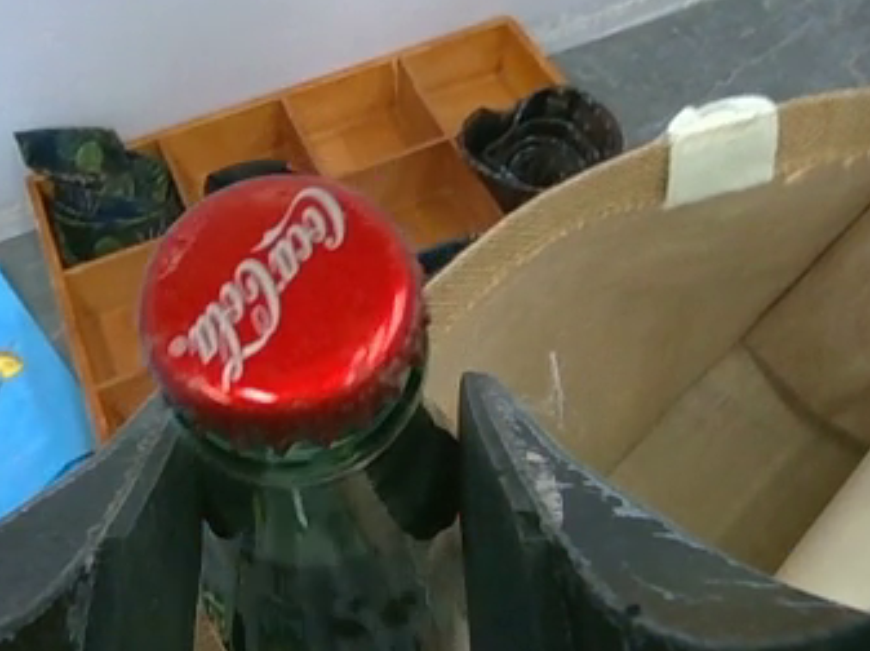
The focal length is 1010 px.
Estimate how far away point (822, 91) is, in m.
0.697
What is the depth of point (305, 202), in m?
0.114
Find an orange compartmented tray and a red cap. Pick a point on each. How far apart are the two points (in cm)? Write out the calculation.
Orange compartmented tray: pixel (375, 127), depth ≈ 69.6 cm
Red cap: pixel (285, 290), depth ≈ 10.9 cm
Gap in the image plane ≈ 9.8 cm
Depth gap = 69.6 − 10.9 = 58.7 cm
Distance = √(gap in the image plane² + depth gap²) = √(9.8² + 58.7²) = 59.5 cm
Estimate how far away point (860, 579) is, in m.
0.360
